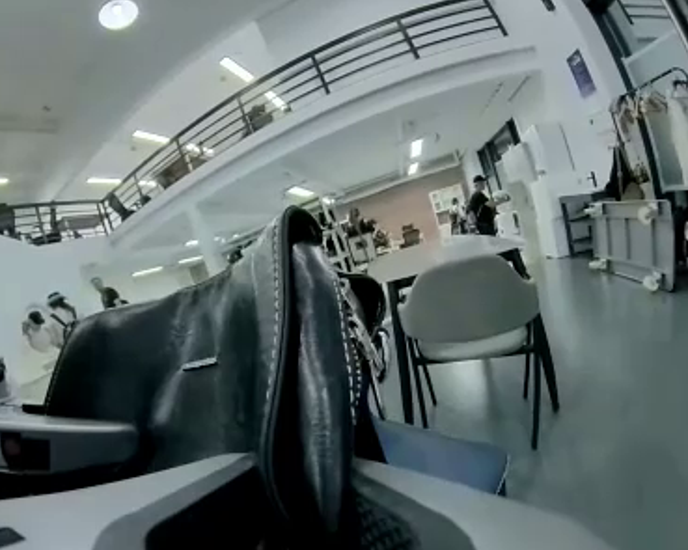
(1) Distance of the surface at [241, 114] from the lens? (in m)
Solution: 4.03 meters
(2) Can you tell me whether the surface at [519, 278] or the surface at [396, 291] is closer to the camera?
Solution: the surface at [519, 278]
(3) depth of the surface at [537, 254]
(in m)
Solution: 3.92 meters
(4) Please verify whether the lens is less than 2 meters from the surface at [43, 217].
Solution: nope
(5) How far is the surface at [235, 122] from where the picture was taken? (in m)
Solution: 3.87 meters
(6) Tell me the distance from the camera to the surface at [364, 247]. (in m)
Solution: 4.51 meters
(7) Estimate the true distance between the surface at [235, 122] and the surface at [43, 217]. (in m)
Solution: 4.23 meters
